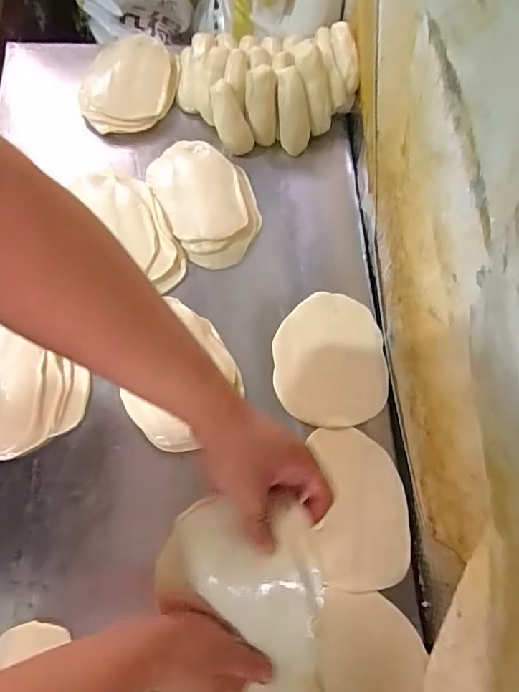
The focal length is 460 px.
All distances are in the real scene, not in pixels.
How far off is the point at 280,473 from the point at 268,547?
0.215 feet

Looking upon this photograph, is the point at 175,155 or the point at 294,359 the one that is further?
the point at 175,155

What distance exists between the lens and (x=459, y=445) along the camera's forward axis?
1.575 feet

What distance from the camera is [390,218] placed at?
2.145ft

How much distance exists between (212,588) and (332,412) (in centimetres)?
27.5

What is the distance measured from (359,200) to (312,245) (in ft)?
0.397

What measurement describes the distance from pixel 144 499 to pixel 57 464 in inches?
4.73

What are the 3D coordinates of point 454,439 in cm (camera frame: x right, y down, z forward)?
(20.6, 9.9, 49.2)

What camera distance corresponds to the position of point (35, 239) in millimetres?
308

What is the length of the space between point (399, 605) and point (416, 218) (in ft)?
1.532

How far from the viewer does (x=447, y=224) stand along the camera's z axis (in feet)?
1.528

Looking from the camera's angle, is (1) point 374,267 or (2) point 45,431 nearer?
(2) point 45,431

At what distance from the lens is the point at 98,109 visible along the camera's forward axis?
0.733 m

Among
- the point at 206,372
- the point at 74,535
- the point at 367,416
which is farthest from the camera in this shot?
the point at 367,416

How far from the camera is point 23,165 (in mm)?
300

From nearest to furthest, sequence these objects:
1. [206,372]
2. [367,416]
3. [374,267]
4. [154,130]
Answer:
[206,372], [367,416], [374,267], [154,130]

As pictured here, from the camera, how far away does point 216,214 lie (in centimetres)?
69.6

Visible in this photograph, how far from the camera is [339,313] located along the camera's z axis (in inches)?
26.83

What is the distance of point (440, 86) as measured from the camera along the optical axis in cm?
48.9

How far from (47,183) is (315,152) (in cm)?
58.1

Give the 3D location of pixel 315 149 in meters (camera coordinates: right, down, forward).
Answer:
(0.096, -0.341, 0.793)

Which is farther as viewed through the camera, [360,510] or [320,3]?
[320,3]

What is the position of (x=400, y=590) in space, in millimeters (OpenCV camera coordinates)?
(171, 296, 570)
